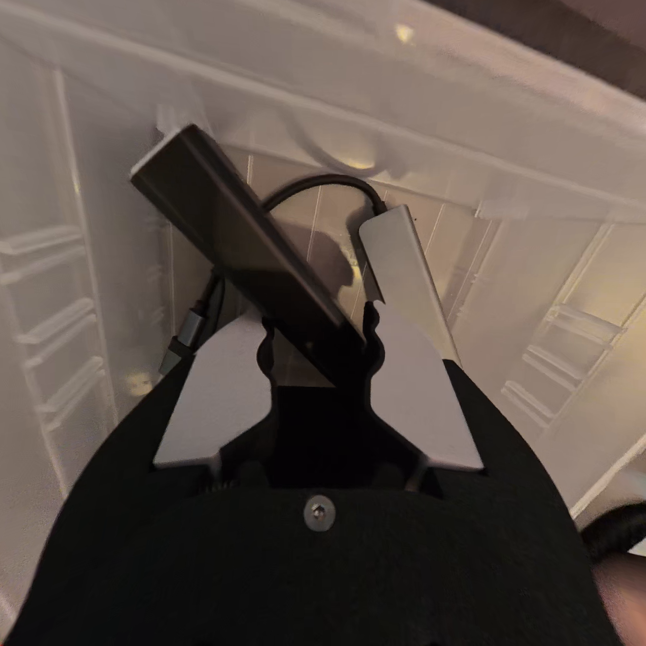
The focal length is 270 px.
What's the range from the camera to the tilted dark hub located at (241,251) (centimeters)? Seen from the camera, the tilted dark hub located at (241,251) lies at a depth of 8.9 centimeters.
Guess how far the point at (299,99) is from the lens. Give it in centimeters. The range from the camera to the point at (299,99) is 6.7 centimeters.
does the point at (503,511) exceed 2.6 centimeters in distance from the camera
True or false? true
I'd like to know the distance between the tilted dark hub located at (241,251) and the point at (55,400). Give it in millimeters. The estimated distance from the point at (55,400) to the tilted dark hub located at (241,251) is 67 millimeters.
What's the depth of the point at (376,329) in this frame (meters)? The estimated depth of the point at (376,329) from the camera is 0.106 meters.
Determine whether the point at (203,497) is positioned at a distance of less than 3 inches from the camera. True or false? true
